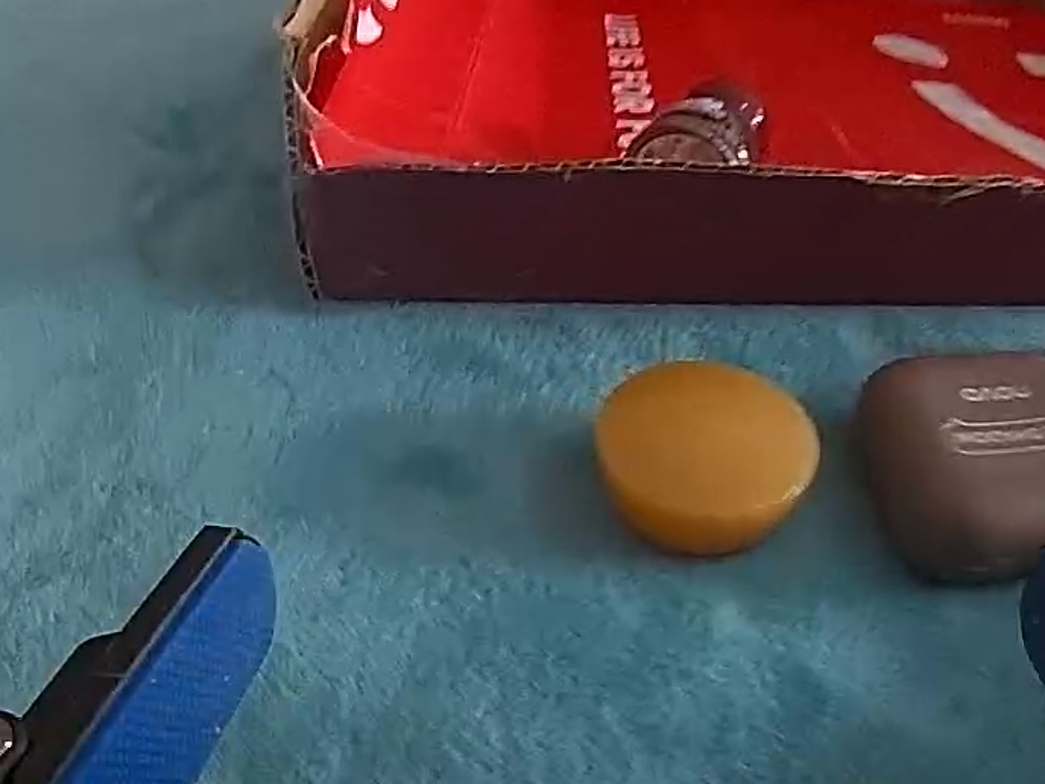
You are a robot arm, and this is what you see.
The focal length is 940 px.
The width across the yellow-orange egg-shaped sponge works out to 3.7 cm.
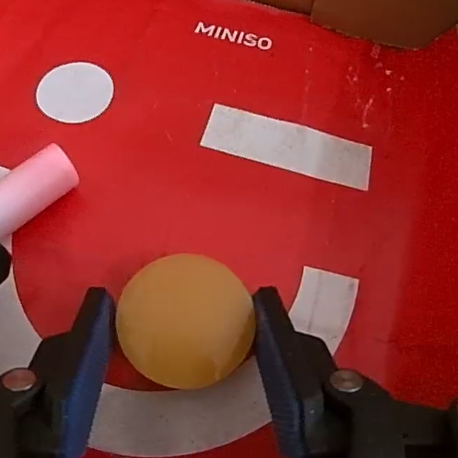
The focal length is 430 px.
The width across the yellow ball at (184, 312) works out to 3.7 cm.
